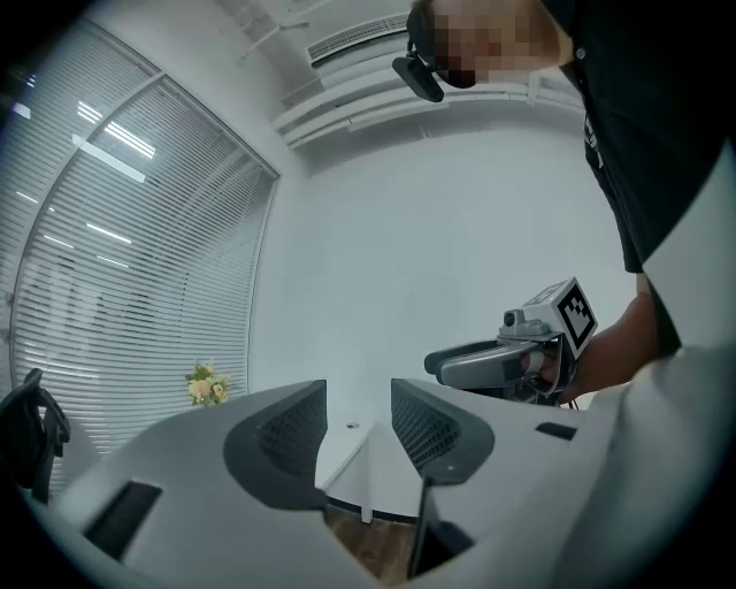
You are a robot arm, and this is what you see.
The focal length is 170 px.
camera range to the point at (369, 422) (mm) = 748
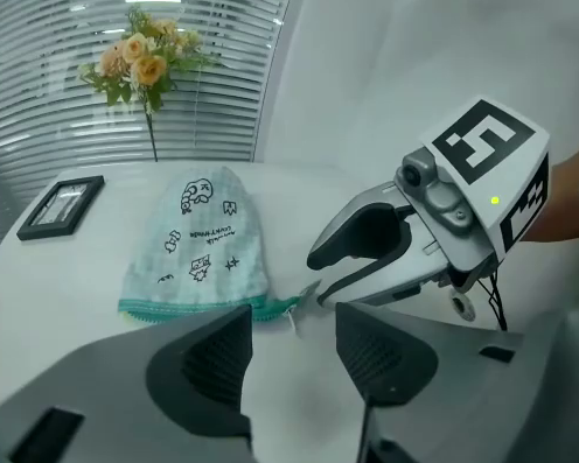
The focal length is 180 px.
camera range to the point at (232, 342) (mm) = 70
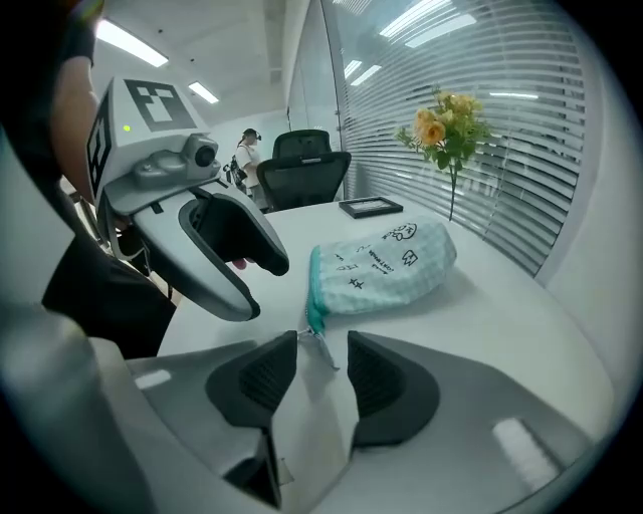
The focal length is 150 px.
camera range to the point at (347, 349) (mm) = 133
